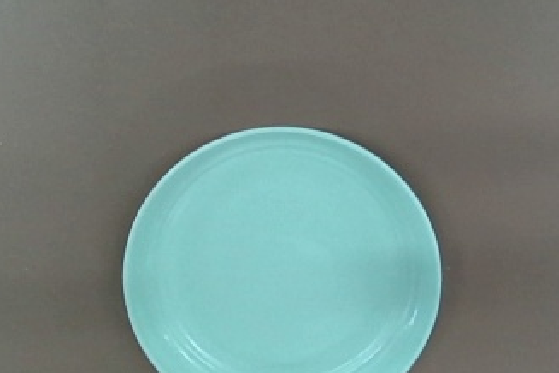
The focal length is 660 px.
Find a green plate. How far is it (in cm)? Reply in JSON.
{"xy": [284, 269], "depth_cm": 43.5}
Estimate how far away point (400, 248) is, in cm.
42.7
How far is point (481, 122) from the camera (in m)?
0.42
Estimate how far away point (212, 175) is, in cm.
41.7
